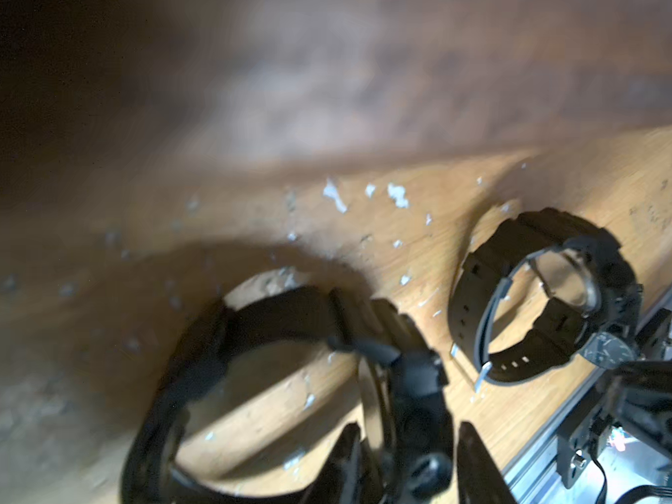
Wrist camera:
Question: From where this photo was taken, how far away is the watch at column 417, row 381 (cm)?
Answer: 8.6

Question: How much farther into the scene does the surface at column 657, row 316 lie than the surface at column 334, row 199 (cm)?
Answer: 17.8

Question: i need the depth for the surface at column 43, row 342
Measure in cm.
Answer: 8.7

Question: What is the distance between the surface at column 455, row 264 and the watch at column 417, row 381, measured point to point (cm)?
Answer: 6.6

